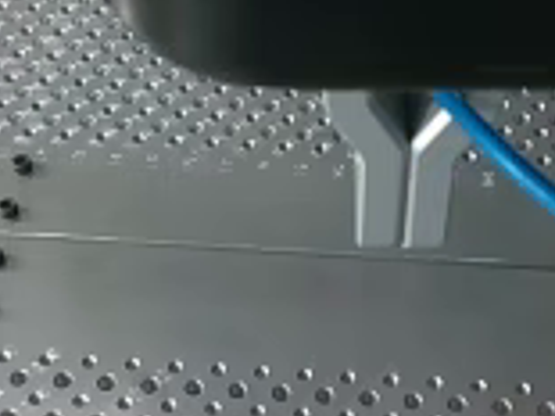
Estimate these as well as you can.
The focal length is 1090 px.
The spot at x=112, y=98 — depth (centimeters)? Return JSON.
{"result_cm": 61.2}
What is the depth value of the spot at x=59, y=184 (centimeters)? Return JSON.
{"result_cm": 57.4}
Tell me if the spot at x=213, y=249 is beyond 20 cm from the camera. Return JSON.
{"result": true}
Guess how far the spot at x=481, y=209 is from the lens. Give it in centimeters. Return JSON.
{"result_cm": 55.8}
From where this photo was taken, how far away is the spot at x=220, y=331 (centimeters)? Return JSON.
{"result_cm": 51.6}
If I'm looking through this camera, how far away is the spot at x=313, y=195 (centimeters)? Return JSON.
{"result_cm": 56.7}
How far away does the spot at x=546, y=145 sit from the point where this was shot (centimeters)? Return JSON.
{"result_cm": 58.6}
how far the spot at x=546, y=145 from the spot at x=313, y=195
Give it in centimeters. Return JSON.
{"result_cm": 13.2}
